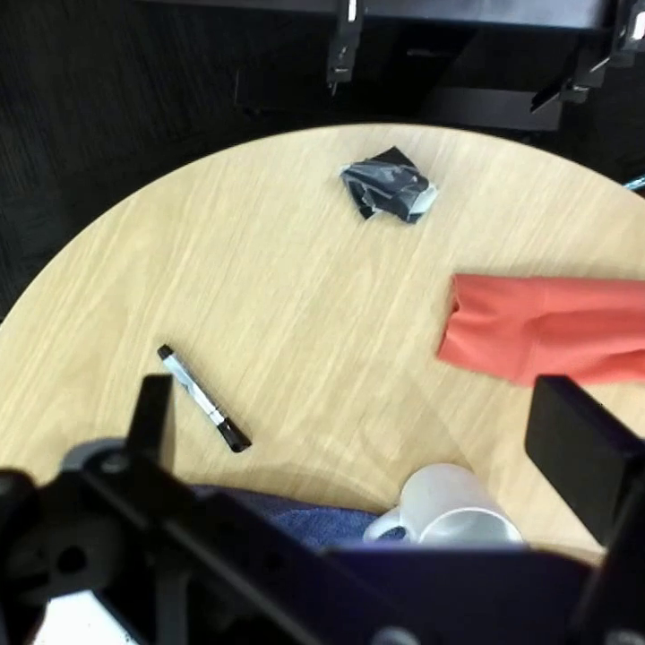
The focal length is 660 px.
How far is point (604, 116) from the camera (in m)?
1.234
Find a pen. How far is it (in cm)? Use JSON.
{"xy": [202, 392], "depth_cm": 66.7}
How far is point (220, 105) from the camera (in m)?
1.302
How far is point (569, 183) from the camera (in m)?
0.614
